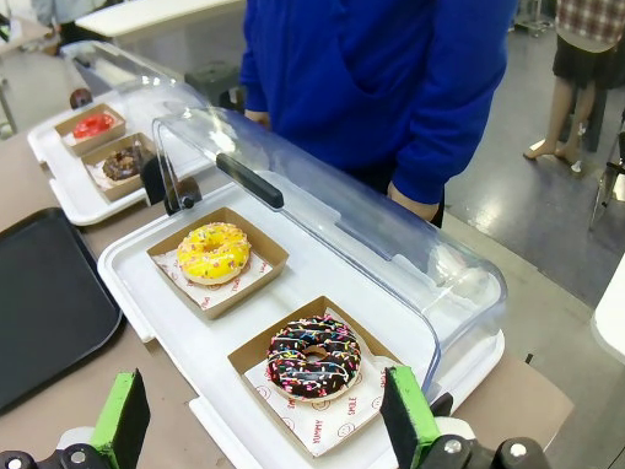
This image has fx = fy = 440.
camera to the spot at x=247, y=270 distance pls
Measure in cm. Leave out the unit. 55.4
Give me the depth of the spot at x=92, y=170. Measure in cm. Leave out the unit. 74.9
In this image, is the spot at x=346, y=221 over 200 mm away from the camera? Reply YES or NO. YES
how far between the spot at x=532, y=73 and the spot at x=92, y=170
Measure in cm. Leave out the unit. 349.7
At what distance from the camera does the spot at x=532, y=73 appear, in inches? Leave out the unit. 124.9
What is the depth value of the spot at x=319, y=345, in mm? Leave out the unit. 435
